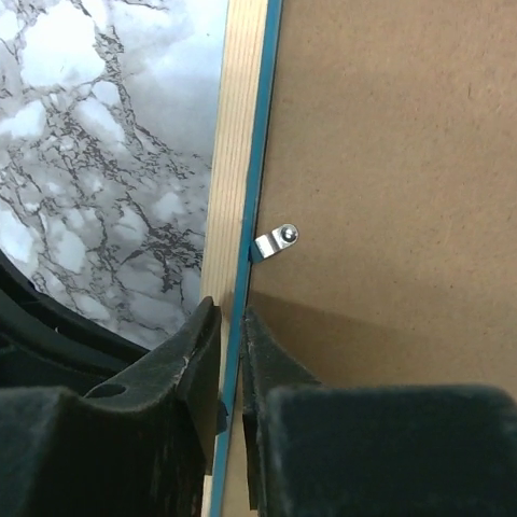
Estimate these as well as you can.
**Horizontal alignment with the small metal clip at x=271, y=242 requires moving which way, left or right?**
right

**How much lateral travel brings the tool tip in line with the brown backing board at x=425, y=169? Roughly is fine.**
right 6 centimeters

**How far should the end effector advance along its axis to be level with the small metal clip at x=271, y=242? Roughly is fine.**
around 2 centimeters

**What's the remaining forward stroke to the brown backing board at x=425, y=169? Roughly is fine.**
around 2 centimeters

